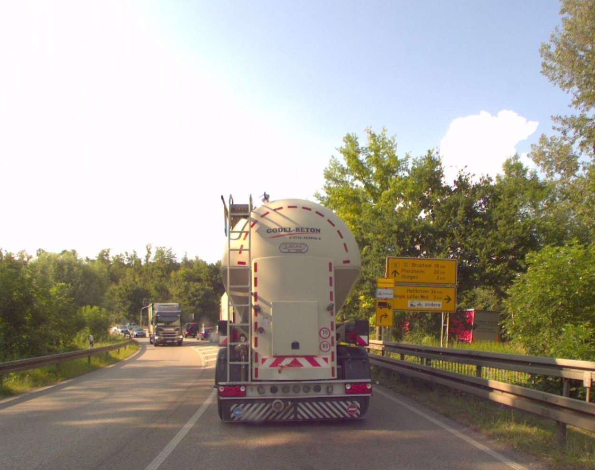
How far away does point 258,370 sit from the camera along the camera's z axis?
277 inches

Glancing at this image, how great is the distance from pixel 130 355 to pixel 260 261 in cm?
2334

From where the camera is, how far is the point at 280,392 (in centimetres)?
698

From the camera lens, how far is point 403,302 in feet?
57.7

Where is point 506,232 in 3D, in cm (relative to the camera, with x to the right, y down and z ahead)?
(1073, 1, 2425)

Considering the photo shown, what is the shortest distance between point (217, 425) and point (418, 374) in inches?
206

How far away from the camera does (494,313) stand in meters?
40.6

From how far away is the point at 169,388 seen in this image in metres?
11.5

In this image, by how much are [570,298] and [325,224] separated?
34.1 ft

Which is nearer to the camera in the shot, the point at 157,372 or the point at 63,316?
the point at 157,372

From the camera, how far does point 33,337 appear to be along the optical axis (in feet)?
57.6

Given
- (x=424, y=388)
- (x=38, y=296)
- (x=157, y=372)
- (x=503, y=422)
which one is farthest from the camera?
(x=38, y=296)

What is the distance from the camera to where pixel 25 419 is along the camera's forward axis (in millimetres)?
7622

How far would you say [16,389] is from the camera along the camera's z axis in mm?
11887

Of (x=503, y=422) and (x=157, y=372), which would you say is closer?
(x=503, y=422)

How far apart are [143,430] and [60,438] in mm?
1137

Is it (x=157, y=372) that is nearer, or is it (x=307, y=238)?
(x=307, y=238)

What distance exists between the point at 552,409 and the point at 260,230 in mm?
4947

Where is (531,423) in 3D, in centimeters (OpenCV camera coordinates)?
(367, 290, 681)

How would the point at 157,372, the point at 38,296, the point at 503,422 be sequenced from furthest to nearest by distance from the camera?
the point at 38,296, the point at 157,372, the point at 503,422

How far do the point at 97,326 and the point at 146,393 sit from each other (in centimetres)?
2776

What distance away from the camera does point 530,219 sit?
25172 mm

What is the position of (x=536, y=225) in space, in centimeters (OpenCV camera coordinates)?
(1365, -41, 2708)
